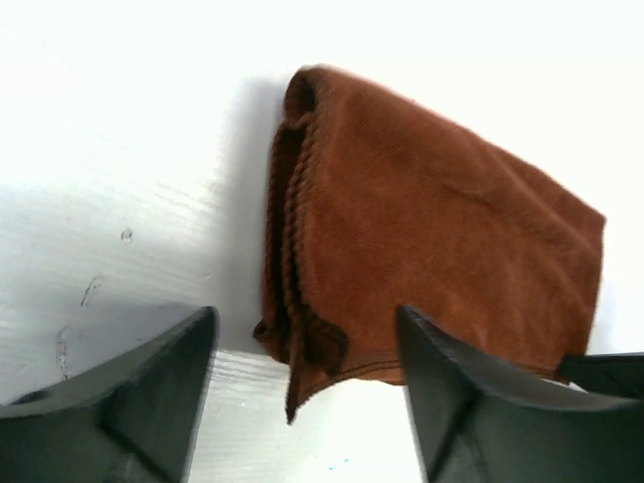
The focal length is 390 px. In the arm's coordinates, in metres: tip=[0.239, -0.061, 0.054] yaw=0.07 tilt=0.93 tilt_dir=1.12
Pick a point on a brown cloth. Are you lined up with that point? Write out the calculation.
Brown cloth: at (396, 208)
Spot straight below the gripper: (306, 309)
Offset right in the image ≈ 0.056 m
Offset up in the image ≈ 0.038 m
Image right, in the arm's axes = (cos(yaw), sin(yaw)) = (cos(0.07), sin(0.07)) = (0.998, 0.070)
Image up, in the arm's axes = (-sin(yaw), cos(yaw)) = (-0.070, 0.998)
Move = offset right × image right + offset up × image up = 0.056 × (0.998, 0.070) + 0.038 × (-0.070, 0.998) = (0.053, 0.042) m
Goal = tip + move = (0.239, -0.061) + (0.053, 0.042) = (0.292, -0.019) m
Length of the move = √(0.053² + 0.042²) = 0.068 m
Lined up (within 0.02 m)? 0.068 ≥ 0.02, so no
